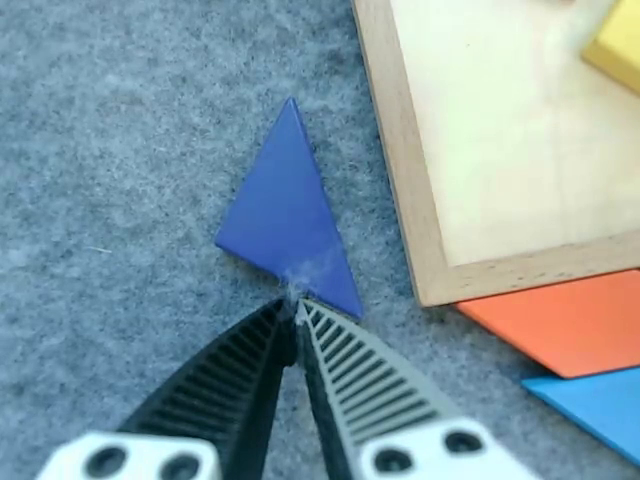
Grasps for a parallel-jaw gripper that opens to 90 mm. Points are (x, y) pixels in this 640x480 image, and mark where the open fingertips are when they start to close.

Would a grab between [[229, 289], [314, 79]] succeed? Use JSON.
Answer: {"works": true}

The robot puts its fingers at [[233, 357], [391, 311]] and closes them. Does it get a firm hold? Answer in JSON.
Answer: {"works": false, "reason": "slips"}

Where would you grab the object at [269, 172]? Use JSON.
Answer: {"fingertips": [[186, 255], [370, 193]]}

